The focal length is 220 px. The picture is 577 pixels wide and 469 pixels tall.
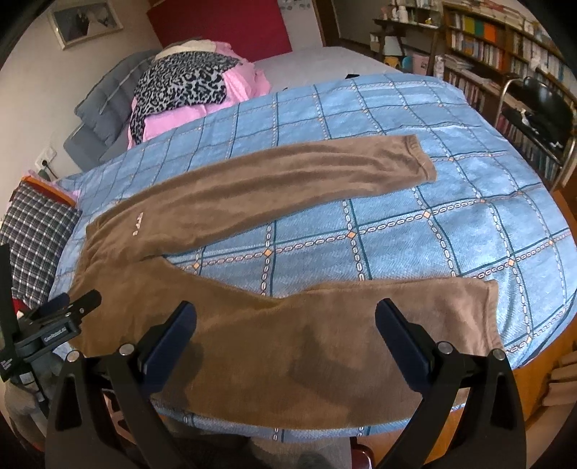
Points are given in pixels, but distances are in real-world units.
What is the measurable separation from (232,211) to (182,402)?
13.54 inches

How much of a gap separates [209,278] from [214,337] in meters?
0.099

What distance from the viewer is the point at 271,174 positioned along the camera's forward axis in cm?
43.1

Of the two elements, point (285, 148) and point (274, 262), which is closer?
point (274, 262)

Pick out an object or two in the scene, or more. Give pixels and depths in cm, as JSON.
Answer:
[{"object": "blue checked blanket", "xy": [415, 224], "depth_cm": 30.1}]

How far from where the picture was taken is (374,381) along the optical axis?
0.647 ft

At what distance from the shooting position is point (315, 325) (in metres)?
0.243

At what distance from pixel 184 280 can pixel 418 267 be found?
35.9 cm

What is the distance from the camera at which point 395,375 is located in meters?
0.193

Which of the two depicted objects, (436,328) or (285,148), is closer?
(436,328)

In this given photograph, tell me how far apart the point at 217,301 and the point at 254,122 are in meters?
0.534

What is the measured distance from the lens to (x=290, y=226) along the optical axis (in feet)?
1.208

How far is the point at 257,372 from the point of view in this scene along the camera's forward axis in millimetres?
235

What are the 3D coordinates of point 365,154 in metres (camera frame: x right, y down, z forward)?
(0.164, -0.172, 0.403)

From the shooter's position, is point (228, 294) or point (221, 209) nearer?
point (228, 294)

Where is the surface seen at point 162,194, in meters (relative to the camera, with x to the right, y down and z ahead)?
(-0.317, -0.114, 0.502)

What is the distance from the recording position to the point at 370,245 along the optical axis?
30.6 cm

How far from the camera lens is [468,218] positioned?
0.877 ft
